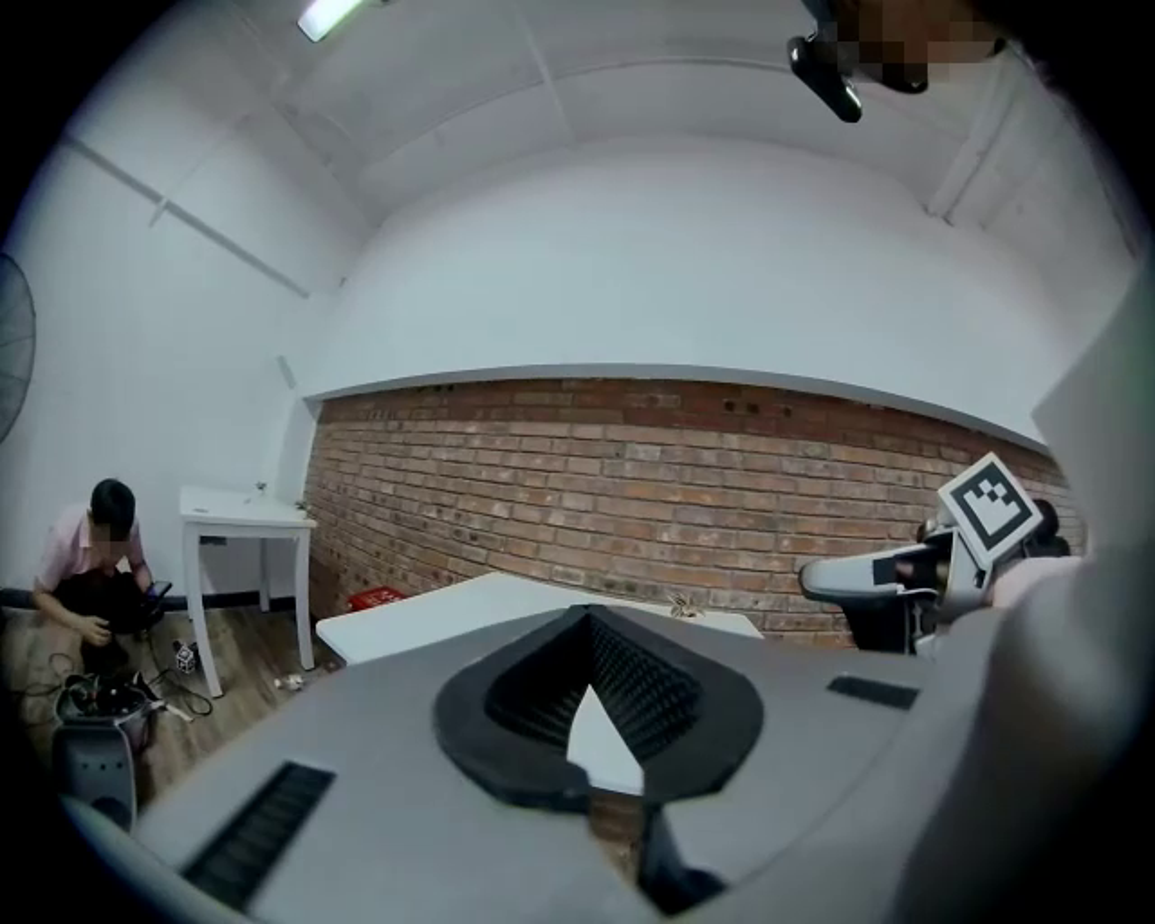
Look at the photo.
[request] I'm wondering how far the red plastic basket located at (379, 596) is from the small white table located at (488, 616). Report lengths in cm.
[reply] 70.3 cm
